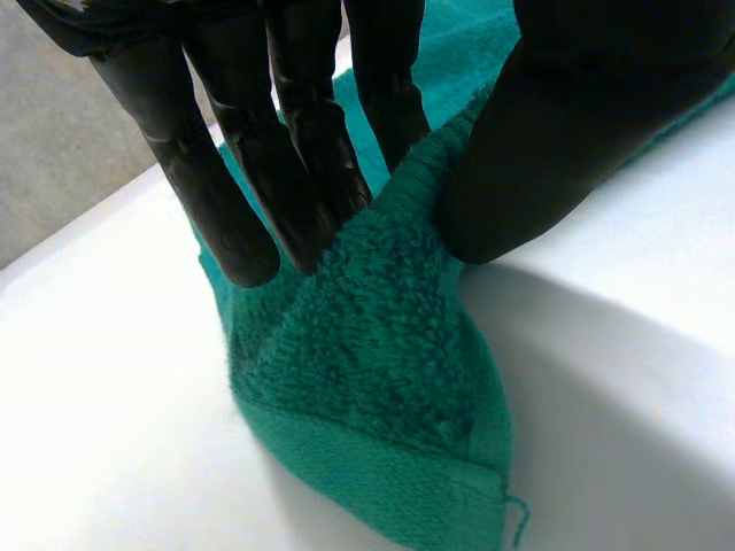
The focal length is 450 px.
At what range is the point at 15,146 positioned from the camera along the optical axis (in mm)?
539

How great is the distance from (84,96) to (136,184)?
4.66 inches

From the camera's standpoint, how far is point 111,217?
512 millimetres

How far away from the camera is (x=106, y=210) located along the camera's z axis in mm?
552

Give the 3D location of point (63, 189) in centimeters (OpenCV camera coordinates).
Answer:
(-39.4, -11.5, 57.7)

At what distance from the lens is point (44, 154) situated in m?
0.554

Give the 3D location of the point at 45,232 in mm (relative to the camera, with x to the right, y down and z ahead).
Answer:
(-422, -61, 583)

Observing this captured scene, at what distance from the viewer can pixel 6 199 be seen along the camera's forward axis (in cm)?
55.3

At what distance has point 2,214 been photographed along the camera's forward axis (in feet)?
1.828

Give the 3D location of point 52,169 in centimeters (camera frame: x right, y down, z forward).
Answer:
(-39.9, -13.9, 56.4)

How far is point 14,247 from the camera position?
57.4 centimetres

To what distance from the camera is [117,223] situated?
0.487 m

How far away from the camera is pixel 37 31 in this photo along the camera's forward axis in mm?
513
